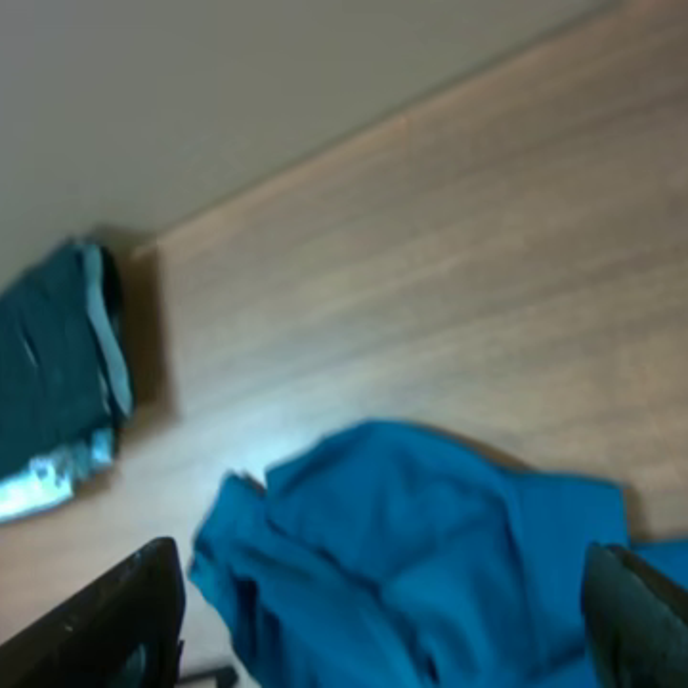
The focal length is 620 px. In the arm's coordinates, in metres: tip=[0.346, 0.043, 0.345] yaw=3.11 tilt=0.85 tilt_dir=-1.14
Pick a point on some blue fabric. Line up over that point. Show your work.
Blue fabric: at (387, 572)
Where the gripper would land: (644, 550)
Gap right in the picture ≈ -0.185 m
Gap up in the picture ≈ -0.018 m
Picture right, in the arm's axes = (cos(yaw), sin(yaw)) = (cos(3.11), sin(3.11)) = (-1.000, 0.032)
Picture up, in the arm's axes = (-sin(yaw), cos(yaw)) = (-0.032, -1.000)
Move = gap right × picture right + gap up × picture up = -0.185 × (-1.000, 0.032) + (-0.018) × (-0.032, -1.000) = (0.186, 0.012) m
New position = tip + move = (0.346, 0.043) + (0.186, 0.012) = (0.532, 0.055) m
Distance to move = √(0.186² + 0.012²) = 0.186 m
Lined up to begin with (within 0.02 m)? 0.186 ≥ 0.02, so no
